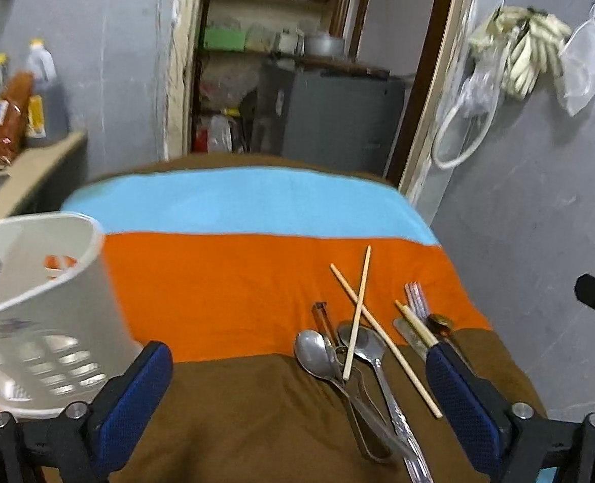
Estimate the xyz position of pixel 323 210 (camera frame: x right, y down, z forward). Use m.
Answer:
(0.034, -0.042, 0.415)

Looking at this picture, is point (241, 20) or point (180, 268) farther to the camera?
point (241, 20)

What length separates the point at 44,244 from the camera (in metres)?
0.138

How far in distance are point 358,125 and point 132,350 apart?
1.186m

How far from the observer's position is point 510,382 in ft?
0.763

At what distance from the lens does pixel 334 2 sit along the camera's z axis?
60.39 inches

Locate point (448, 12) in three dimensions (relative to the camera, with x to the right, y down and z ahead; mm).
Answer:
(435, -676, 647)

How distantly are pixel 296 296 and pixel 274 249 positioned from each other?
0.067 meters

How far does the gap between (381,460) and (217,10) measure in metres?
2.117

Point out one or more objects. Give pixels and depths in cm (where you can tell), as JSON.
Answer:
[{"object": "striped cloth", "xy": [223, 288], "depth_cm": 27.7}, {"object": "white slotted utensil holder", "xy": [7, 303]}, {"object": "open doorway", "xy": [304, 54], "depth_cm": 129.7}]

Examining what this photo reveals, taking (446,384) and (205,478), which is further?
(205,478)

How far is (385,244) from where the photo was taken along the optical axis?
38.3 cm

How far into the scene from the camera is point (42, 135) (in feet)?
1.570

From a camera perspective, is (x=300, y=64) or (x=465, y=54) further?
(x=300, y=64)

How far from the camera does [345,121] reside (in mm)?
1142

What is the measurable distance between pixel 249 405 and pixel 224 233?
193mm

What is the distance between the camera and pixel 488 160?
762 millimetres

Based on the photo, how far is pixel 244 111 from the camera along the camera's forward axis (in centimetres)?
162.8
